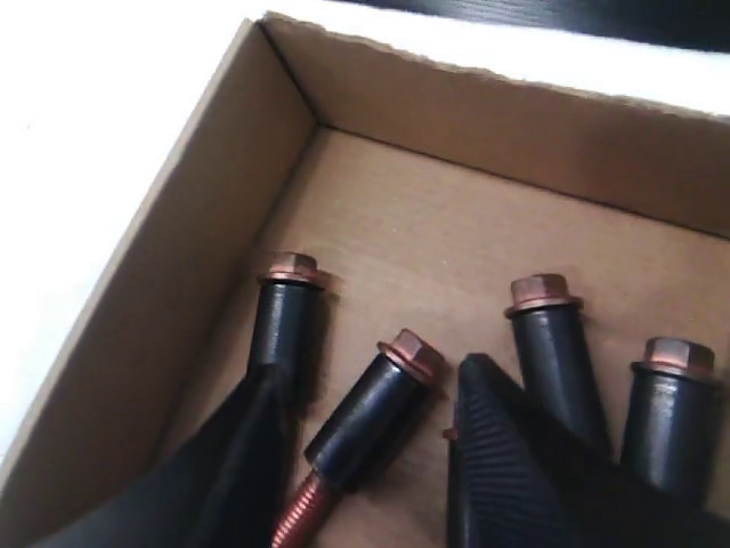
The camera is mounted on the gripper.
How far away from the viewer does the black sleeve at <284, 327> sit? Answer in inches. Estimated at 6.0 inches.
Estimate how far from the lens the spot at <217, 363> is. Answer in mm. The spot at <217, 363> sits about 167 millimetres away.
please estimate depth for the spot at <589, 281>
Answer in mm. That's 153 millimetres.
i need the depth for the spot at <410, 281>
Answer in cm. Its depth is about 16.2 centimetres.
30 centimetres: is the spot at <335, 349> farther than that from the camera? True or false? False.
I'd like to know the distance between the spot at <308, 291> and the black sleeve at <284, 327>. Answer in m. roughly 0.012 metres
